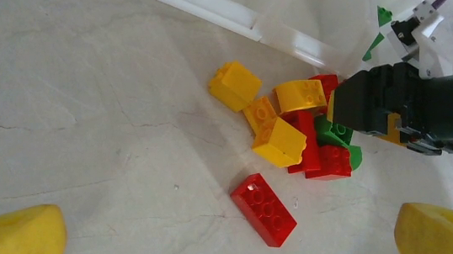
What's the overall length of the red lego located at (262,209) (centimeters)? Round it.
7 centimetres

Jaw opening for the yellow brick located at (234,85) (centimeters)? Round it.
5 centimetres

How far is the red lego located at (262,209) from where the picture was taken (centimeters)? Round it.
31 centimetres

What distance is there between the red lego located at (262,209) and the yellow brick located at (234,85) (centimeters)? Round it.
12 centimetres

